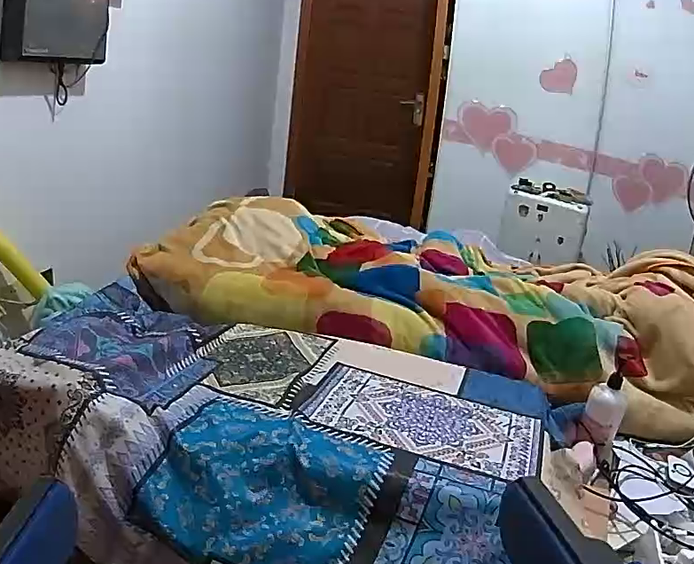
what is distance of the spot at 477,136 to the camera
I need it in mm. Approximately 2501 mm
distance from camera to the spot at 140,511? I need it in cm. Approximately 55.4 cm
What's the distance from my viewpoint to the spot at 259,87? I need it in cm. Approximately 299.7 cm
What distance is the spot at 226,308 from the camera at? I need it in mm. Approximately 1001 mm
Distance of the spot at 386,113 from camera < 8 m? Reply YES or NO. YES
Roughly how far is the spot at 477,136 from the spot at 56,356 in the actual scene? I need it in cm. Approximately 225.0 cm
